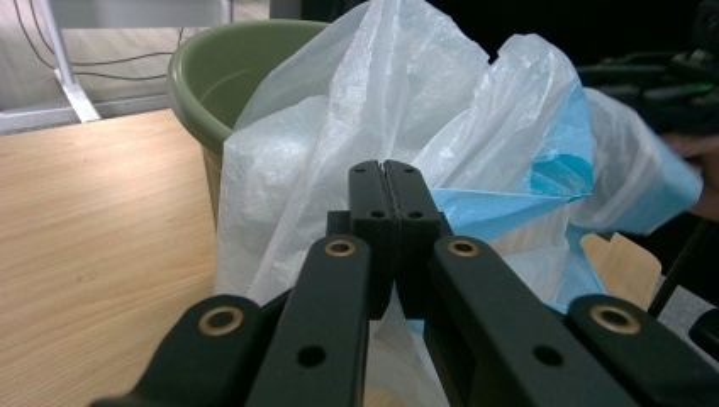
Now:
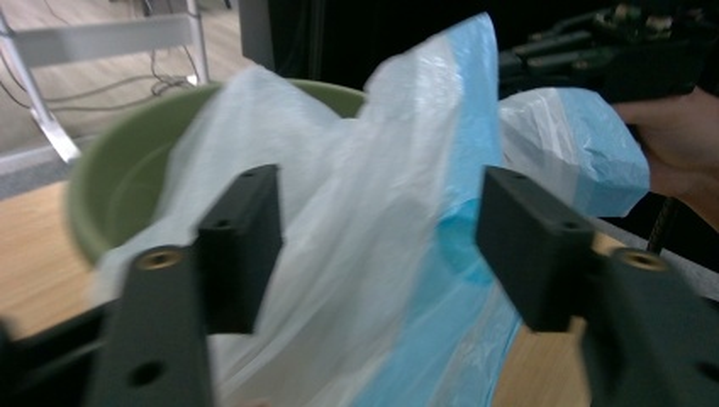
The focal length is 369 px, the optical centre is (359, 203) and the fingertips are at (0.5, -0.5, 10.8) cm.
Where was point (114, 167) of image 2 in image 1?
[200, 78]
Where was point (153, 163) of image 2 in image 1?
[223, 83]
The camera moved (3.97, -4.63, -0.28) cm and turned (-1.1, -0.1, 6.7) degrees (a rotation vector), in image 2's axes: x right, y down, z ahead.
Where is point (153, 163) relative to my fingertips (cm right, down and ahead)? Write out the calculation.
In image 1: (223, 83)
Lens distortion: small
With the camera's turn undone = (223, 83) rotated by (1.1, 0.1, -6.7) degrees = (209, 92)
Parallax in y = 92 - 163 = -71 px
Pixels from centre = 92 - 203 = -111 px
Depth = (focal length * move down - pixels from centre * move ahead) / parallax = (369 * (-4.63) - (-111) * (-0.28)) / (-71) = (-1708.47 - 31.08) / (-71) = -1739.55 / (-71) = 24.5 cm
Right of the camera = (x - centre x) * depth / focal length = (153 - 359) * 24.5 / 369 = -13.7 cm
Down from the camera = (y - centre y) * depth / focal length = (163 - 203) * 24.5 / 369 = -2.7 cm
Offset = (right, down, depth) - fingertips = (-13.7, -2.7, 24.5) - (0.5, -0.5, 10.8) = (-14.2, -2.2, 13.7) cm
Between the fingers? no
